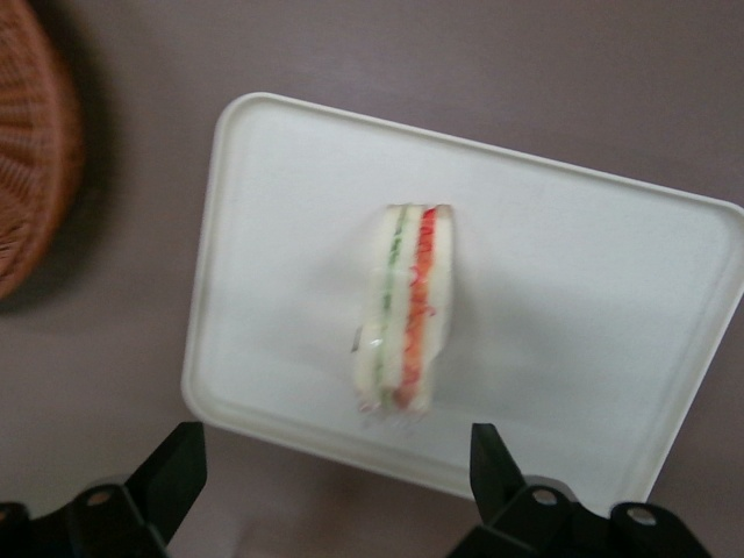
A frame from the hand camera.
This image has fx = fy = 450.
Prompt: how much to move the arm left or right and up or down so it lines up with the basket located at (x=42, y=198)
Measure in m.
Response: 0.211 m left; 0.087 m up

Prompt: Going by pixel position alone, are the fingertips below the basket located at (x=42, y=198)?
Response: Yes

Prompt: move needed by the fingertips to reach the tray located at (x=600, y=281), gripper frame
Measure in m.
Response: 0.172 m right; 0.028 m up; 0.160 m forward

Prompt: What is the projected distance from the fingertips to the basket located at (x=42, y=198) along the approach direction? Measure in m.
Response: Approx. 0.155 m

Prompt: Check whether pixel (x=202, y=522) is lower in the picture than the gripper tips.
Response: Yes

